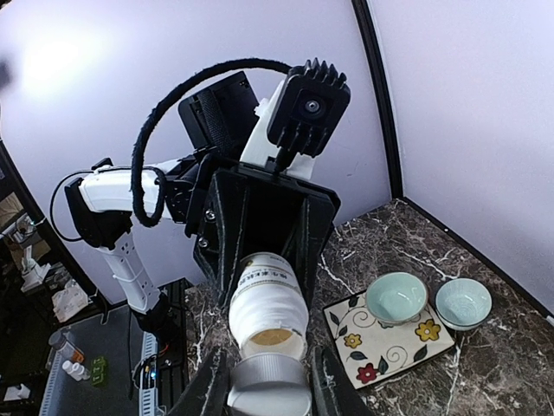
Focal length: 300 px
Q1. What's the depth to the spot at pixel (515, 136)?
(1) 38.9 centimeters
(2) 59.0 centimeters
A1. 1

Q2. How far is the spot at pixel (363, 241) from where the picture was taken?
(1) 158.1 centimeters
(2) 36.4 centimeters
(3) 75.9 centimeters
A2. 3

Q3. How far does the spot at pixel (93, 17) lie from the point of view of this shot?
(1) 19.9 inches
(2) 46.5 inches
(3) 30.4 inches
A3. 1

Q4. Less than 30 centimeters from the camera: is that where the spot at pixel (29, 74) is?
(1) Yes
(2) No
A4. 2

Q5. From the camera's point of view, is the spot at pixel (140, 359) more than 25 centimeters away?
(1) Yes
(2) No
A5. 1

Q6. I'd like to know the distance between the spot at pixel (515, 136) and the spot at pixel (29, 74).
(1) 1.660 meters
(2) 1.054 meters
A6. 2

